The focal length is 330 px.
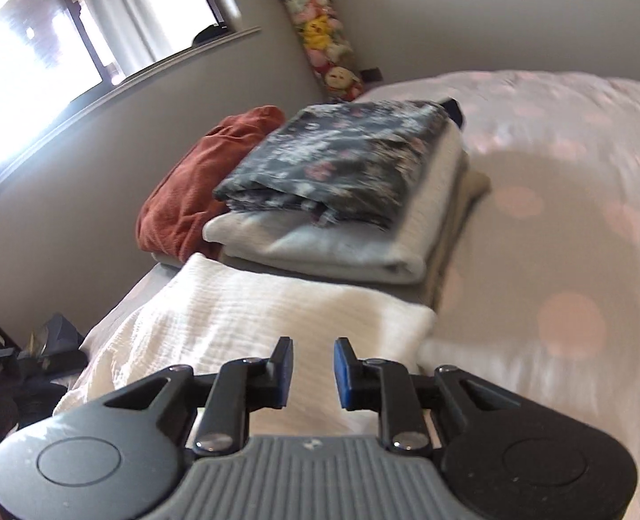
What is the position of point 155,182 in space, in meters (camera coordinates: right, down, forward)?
(-0.711, -0.339, 1.297)

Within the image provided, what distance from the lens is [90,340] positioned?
0.507 metres

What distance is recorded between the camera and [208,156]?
1.591 feet

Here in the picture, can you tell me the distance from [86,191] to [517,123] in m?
1.410

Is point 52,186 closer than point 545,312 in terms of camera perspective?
No

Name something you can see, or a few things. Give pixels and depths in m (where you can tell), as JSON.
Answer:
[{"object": "window", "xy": [30, 55]}, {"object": "pink-dotted duvet", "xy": [564, 277], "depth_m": 0.263}]

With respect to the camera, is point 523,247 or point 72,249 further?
point 72,249

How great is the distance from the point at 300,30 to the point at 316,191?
1863mm

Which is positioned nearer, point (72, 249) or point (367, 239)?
point (367, 239)

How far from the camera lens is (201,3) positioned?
138.4 cm

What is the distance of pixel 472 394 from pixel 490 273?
26.5 centimetres

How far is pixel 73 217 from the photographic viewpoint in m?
1.044

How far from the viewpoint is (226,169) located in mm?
472

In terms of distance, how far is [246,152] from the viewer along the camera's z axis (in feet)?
1.611

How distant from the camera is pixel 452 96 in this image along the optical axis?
726mm

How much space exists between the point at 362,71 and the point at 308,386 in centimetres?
207.3

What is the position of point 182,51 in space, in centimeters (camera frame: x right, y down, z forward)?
(-66.2, -101.6, 129.0)

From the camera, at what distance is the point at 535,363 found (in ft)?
0.728
